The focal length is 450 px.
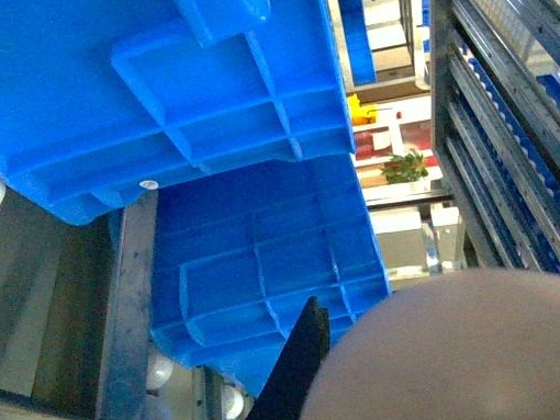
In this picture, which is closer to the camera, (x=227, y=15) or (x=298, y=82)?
(x=227, y=15)

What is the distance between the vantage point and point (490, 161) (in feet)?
3.31

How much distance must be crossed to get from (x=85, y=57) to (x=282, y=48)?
71mm

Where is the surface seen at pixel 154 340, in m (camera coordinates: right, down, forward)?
(-0.081, 0.084, 0.291)

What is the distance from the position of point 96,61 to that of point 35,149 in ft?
0.20

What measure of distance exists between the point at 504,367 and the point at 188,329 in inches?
9.83

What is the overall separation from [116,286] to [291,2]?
17.3 centimetres

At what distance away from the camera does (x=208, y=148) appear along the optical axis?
209 mm

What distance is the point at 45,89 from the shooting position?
17.4 centimetres

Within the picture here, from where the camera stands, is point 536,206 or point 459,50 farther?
point 459,50

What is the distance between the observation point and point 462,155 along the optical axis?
47.33 inches

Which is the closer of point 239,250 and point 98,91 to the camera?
point 98,91

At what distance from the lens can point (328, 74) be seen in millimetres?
180

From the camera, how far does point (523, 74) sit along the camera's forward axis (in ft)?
2.50

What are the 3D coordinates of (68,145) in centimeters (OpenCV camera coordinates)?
(-9.1, -2.8, 19.8)

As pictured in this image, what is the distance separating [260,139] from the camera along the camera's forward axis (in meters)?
0.20

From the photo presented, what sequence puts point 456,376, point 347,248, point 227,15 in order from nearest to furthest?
1. point 456,376
2. point 227,15
3. point 347,248

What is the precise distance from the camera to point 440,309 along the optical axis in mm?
75

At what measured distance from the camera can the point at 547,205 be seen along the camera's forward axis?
0.78 metres

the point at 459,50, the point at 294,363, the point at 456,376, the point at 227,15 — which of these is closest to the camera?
the point at 456,376

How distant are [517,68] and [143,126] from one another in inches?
30.93

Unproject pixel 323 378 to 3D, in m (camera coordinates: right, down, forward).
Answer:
(0.008, 0.030, 0.079)
